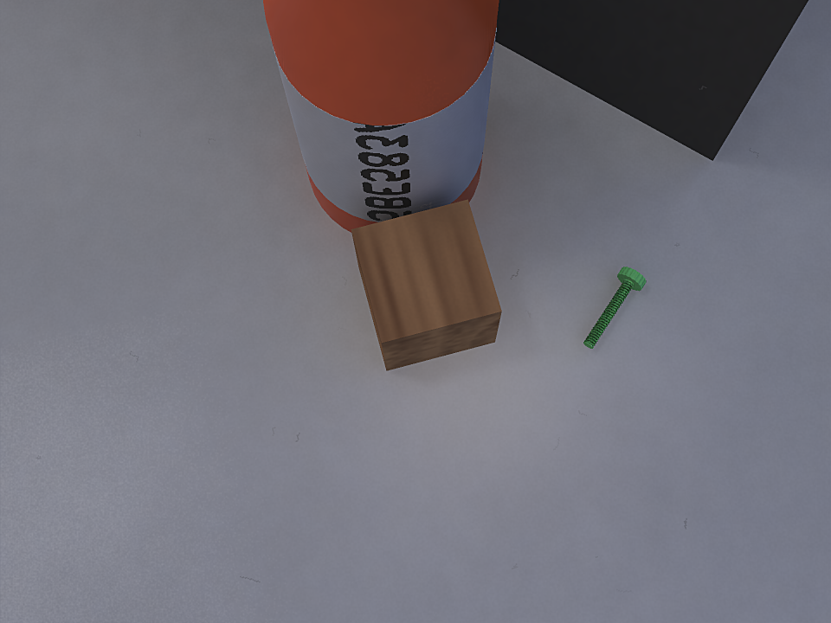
Prompt: Hey, how wide's the block? In millimetres, please.
Response: 29 mm

Prompt: How far do you reckon the block located at <428, 285> is from the bolt located at <628, 284>? In millimetres, please.
Response: 57 mm

Prompt: Checking: how far is the bolt from my camera right now? In millimetres, please.
Response: 286 mm

